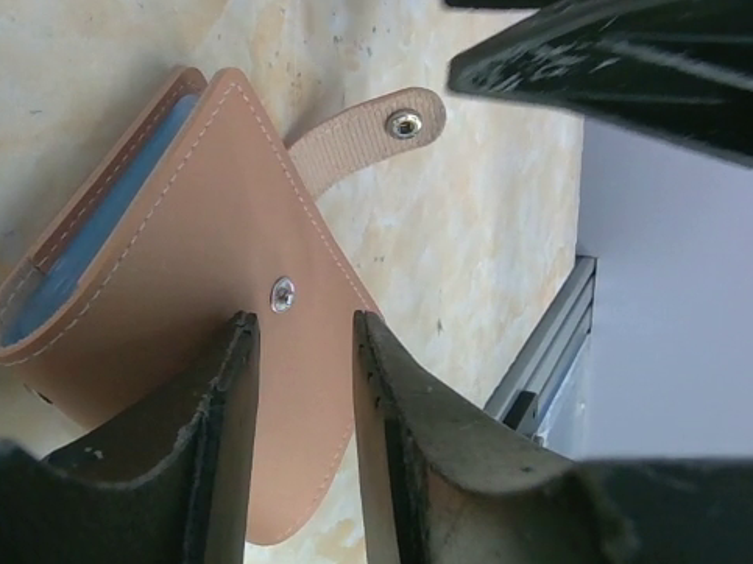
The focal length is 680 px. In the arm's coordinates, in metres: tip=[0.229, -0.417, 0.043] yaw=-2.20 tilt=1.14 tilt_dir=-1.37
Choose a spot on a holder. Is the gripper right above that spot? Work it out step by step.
Holder: at (209, 242)
Where the gripper would land: (195, 308)
Error right in the picture ≈ -0.018 m (measured in the arm's xy plane; from this camera angle, the point appears right of the landing spot)
Error up in the picture ≈ 0.020 m
Picture right, in the arm's axes = (cos(yaw), sin(yaw)) = (cos(-2.20), sin(-2.20)) = (-0.589, -0.808)
Picture up, in the arm's axes = (-sin(yaw), cos(yaw)) = (0.808, -0.589)
Move = error right × picture right + error up × picture up = -0.018 × (-0.589, -0.808) + 0.020 × (0.808, -0.589) = (0.027, 0.003) m
Target = tip + move = (0.229, -0.417) + (0.027, 0.003) = (0.256, -0.414) m
Distance to move = √(0.027² + 0.003²) = 0.027 m
Lined up (within 0.02 m)? 0.027 ≥ 0.02, so no
